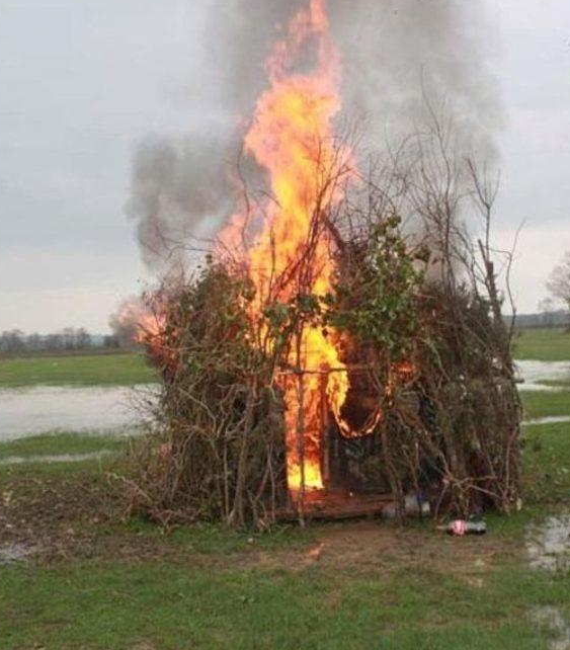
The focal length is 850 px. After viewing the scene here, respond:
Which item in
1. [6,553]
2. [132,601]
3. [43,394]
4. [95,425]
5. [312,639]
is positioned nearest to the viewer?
[312,639]

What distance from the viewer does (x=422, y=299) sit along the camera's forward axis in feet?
30.1

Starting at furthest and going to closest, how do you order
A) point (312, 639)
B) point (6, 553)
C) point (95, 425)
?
point (95, 425) → point (6, 553) → point (312, 639)

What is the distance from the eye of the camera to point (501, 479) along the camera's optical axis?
932cm

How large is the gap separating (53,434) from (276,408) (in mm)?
10923

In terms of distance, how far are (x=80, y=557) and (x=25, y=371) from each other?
150 feet

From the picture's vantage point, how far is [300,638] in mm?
5498

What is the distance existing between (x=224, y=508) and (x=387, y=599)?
10.1ft

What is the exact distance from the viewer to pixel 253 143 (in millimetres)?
10149

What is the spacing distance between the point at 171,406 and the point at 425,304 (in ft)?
9.84

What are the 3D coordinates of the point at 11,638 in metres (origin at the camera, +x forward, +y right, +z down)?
(5.72, -1.81, 2.08)

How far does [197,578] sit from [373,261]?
12.6ft

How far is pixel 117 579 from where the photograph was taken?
7.05 meters

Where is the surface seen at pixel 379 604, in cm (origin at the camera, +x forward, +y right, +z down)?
(617, 68, 201)

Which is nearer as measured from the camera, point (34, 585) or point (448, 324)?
point (34, 585)

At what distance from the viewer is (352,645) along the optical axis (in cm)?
535

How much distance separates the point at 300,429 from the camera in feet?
28.9

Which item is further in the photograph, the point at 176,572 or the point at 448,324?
the point at 448,324

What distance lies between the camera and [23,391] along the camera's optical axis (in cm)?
3519

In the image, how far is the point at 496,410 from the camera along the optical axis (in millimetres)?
9290

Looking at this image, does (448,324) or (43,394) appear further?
(43,394)

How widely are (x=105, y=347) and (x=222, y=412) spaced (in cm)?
5988

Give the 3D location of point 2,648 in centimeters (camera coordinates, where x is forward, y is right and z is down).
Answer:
(556, -182, 208)
